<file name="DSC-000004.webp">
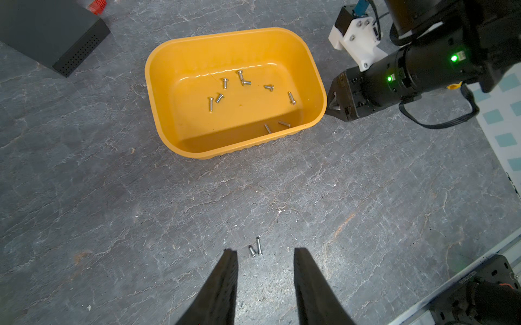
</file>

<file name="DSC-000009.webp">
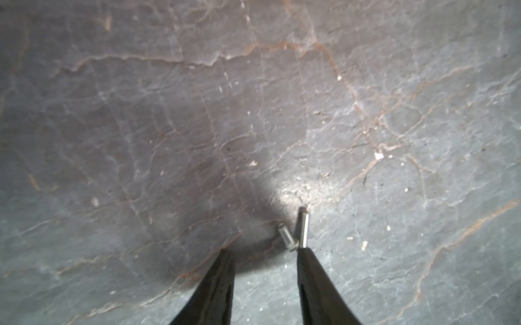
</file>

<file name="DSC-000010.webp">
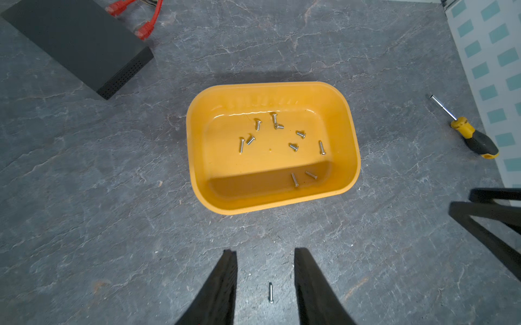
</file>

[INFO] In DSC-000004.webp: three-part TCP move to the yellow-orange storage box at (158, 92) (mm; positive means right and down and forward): (-143, -50, 200)
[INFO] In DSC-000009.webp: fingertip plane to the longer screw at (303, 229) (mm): 12
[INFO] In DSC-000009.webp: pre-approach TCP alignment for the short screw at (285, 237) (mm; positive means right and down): (13, -5)
